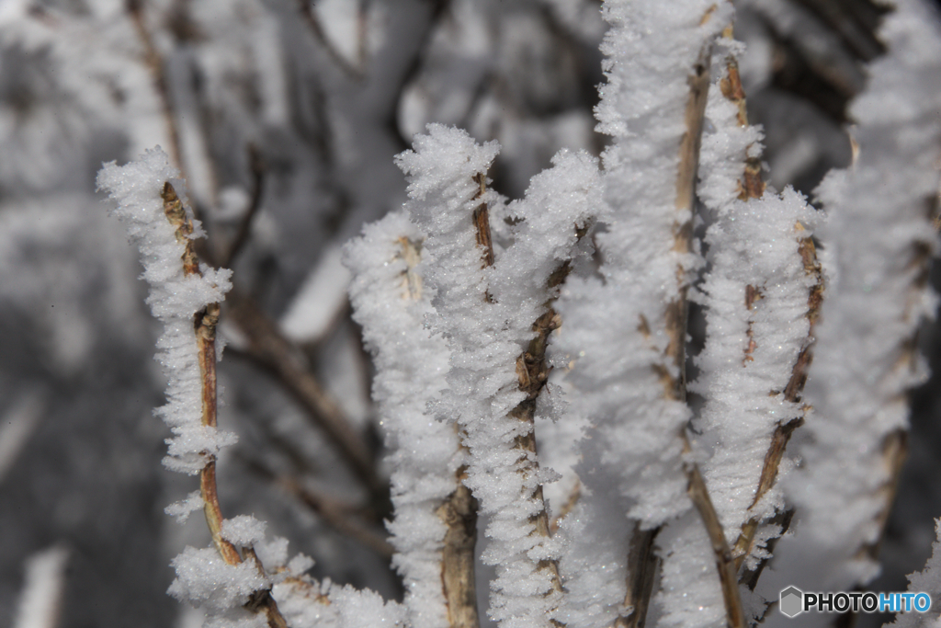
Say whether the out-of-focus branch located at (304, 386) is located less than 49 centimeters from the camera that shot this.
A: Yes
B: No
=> A
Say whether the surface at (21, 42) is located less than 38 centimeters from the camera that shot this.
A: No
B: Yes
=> B
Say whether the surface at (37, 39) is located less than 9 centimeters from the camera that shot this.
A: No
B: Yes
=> A
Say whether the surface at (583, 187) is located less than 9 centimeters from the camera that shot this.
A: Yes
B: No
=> A
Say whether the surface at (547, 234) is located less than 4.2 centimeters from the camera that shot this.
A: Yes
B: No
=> B
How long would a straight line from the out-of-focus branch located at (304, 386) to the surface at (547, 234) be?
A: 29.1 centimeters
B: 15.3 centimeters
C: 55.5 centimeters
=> B
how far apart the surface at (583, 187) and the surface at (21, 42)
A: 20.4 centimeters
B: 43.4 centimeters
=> A
